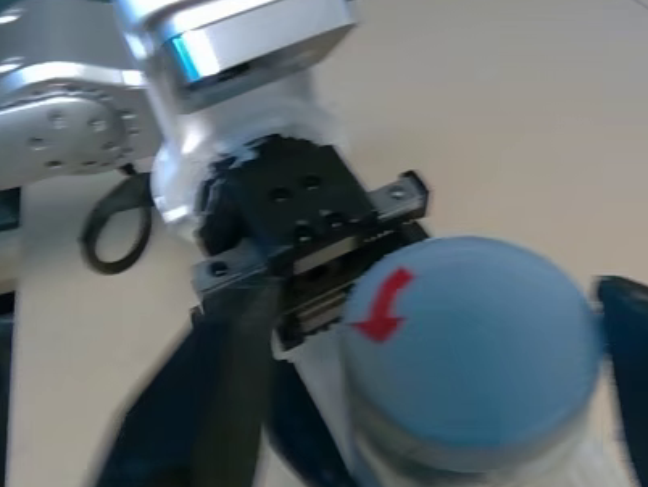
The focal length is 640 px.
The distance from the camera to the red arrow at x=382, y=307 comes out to 13 cm.
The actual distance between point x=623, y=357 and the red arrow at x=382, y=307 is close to 5 cm.
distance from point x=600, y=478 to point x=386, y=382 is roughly 20 cm
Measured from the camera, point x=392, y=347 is 12 cm away.
